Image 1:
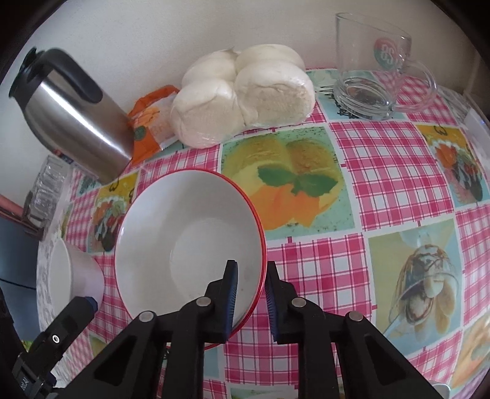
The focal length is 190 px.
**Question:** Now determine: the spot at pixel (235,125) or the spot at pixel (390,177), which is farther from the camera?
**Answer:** spot at pixel (235,125)

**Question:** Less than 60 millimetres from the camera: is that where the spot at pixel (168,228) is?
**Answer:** No

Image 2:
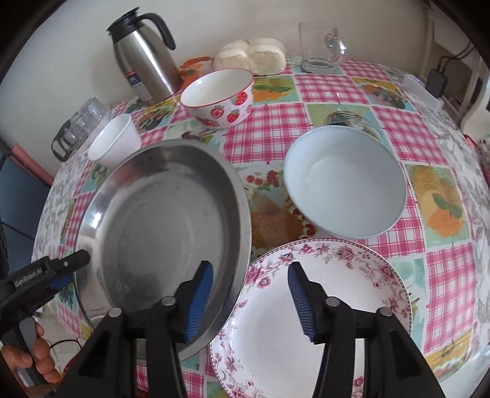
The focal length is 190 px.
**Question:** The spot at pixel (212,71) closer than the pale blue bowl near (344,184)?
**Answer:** No

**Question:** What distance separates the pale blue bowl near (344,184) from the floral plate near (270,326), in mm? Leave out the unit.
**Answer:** 153

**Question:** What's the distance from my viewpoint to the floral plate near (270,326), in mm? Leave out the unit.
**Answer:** 147

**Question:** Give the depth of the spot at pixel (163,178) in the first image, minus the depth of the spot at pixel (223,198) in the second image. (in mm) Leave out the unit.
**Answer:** -42

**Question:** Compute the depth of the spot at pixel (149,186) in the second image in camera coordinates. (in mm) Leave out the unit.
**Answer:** 204

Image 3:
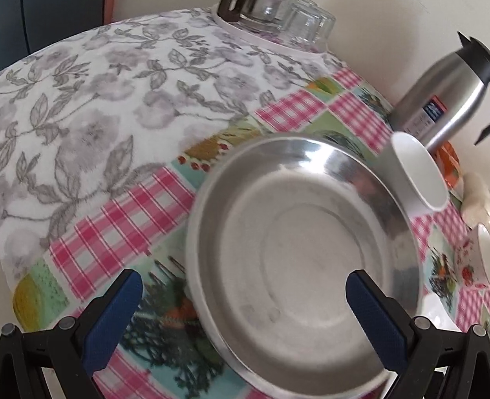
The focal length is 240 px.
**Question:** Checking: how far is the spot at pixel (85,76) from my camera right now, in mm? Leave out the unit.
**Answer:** 224

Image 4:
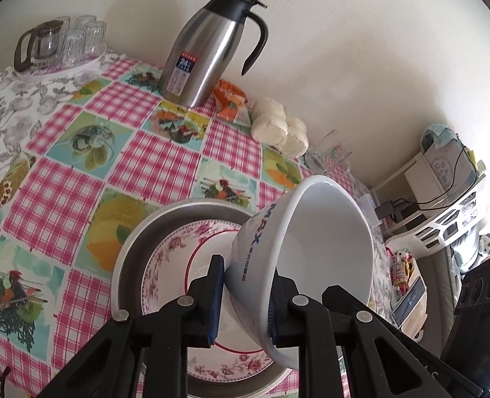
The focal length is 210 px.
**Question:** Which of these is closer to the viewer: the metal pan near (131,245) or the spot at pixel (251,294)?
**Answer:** spot at pixel (251,294)

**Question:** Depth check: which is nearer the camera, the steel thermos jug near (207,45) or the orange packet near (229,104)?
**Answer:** steel thermos jug

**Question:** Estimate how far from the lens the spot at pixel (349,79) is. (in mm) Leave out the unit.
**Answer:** 489

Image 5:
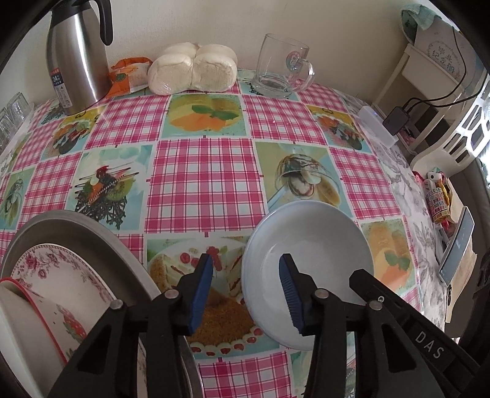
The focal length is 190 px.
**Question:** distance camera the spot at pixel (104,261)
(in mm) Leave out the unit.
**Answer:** 97

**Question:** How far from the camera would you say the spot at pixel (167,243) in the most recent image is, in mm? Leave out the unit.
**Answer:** 162

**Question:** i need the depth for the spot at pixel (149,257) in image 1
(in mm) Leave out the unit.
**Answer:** 139

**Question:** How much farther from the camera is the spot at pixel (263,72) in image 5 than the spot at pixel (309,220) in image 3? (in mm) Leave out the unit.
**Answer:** 58

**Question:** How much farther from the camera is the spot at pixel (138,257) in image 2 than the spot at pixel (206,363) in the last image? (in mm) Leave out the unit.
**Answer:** 54

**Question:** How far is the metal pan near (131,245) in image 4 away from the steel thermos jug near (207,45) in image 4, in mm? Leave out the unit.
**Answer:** 362

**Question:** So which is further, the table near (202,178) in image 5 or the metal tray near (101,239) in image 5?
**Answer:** table

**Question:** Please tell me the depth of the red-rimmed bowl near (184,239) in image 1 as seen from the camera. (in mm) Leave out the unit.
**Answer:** 159

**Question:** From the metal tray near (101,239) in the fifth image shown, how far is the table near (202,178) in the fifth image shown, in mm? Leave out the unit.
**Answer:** 124

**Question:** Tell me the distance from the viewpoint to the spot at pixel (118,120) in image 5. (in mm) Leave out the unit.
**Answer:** 217

